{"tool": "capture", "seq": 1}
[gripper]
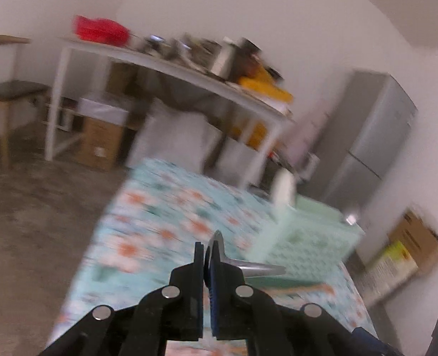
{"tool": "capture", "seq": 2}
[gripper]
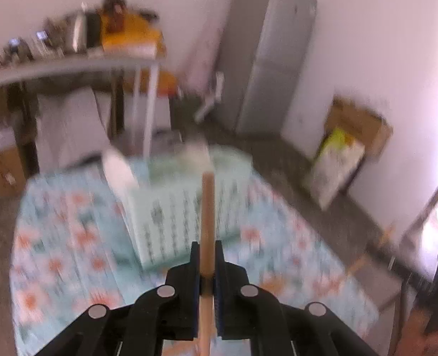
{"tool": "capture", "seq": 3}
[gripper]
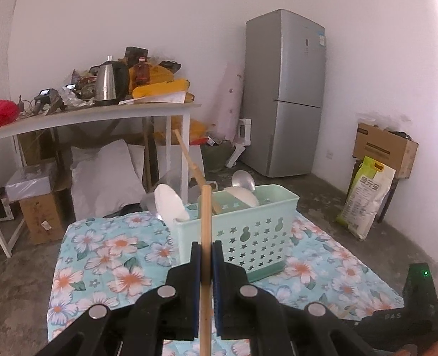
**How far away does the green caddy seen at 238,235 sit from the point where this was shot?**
27.7 cm

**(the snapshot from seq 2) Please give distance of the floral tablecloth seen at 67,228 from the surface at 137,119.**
136.7 cm

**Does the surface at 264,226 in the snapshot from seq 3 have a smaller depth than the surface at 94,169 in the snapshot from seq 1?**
yes

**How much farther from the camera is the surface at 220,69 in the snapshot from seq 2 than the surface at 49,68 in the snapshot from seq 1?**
85.5 cm

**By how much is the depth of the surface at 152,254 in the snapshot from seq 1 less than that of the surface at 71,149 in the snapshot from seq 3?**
93.6 cm

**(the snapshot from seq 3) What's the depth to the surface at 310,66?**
171.6 cm

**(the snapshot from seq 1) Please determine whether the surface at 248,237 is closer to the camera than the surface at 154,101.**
yes

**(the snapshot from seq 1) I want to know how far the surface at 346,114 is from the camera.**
182.5 cm

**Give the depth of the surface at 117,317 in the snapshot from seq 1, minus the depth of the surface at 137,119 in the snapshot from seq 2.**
-144.6 cm

